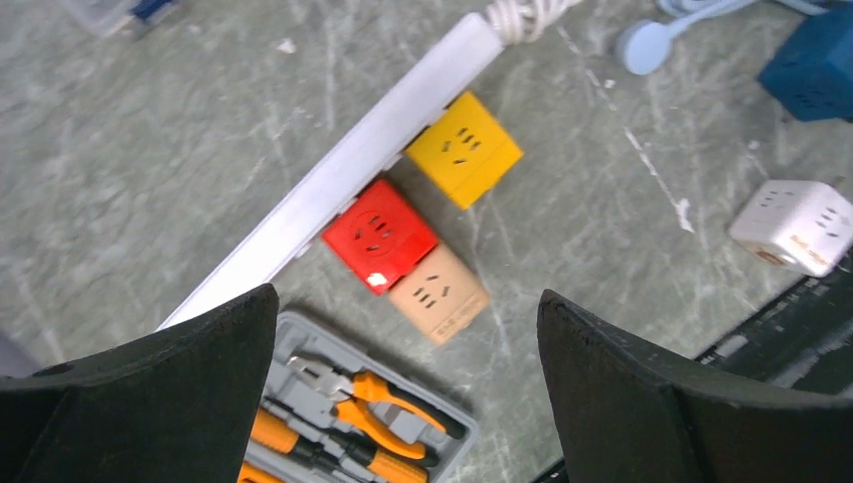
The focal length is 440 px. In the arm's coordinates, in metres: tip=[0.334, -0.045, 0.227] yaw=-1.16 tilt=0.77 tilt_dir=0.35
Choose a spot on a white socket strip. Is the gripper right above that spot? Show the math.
White socket strip: pixel (362, 155)
Going straight down, the gripper lands at: (404, 242)
Offset right in the image ≈ -0.027 m
Offset up in the image ≈ 0.056 m
Image right, in the arm's axes = (cos(yaw), sin(yaw)) = (cos(-1.16), sin(-1.16)) = (0.399, -0.917)
Image up, in the arm's axes = (-sin(yaw), cos(yaw)) = (0.917, 0.399)
Move = offset right × image right + offset up × image up = -0.027 × (0.399, -0.917) + 0.056 × (0.917, 0.399) = (0.041, 0.047) m
Target = tip + move = (0.334, -0.045) + (0.041, 0.047) = (0.375, 0.002) m
Length of the move = √(0.041² + 0.047²) = 0.062 m
Lined up (within 0.02 m)? 0.062 ≥ 0.02, so no
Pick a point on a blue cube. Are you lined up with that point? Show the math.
Blue cube: pixel (807, 75)
Going straight down, the gripper lands at: (404, 242)
Offset right in the image ≈ 0.303 m
Offset up in the image ≈ 0.124 m
Image right, in the arm's axes = (cos(yaw), sin(yaw)) = (cos(-1.16), sin(-1.16)) = (0.399, -0.917)
Image up, in the arm's axes = (-sin(yaw), cos(yaw)) = (0.917, 0.399)
Move = offset right × image right + offset up × image up = 0.303 × (0.399, -0.917) + 0.124 × (0.917, 0.399) = (0.235, -0.228) m
Target = tip + move = (0.334, -0.045) + (0.235, -0.228) = (0.569, -0.273) m
Length of the move = √(0.235² + (-0.228)²) = 0.327 m
Lined up (within 0.02 m)? 0.327 ≥ 0.02, so no
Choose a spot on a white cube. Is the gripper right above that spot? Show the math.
White cube: pixel (792, 226)
Going straight down, the gripper lands at: (404, 242)
Offset right in the image ≈ 0.296 m
Offset up in the image ≈ 0.011 m
Image right, in the arm's axes = (cos(yaw), sin(yaw)) = (cos(-1.16), sin(-1.16)) = (0.399, -0.917)
Image up, in the arm's axes = (-sin(yaw), cos(yaw)) = (0.917, 0.399)
Move = offset right × image right + offset up × image up = 0.296 × (0.399, -0.917) + 0.011 × (0.917, 0.399) = (0.128, -0.267) m
Target = tip + move = (0.334, -0.045) + (0.128, -0.267) = (0.462, -0.312) m
Length of the move = √(0.128² + (-0.267)²) = 0.296 m
Lined up (within 0.02 m)? 0.296 ≥ 0.02, so no
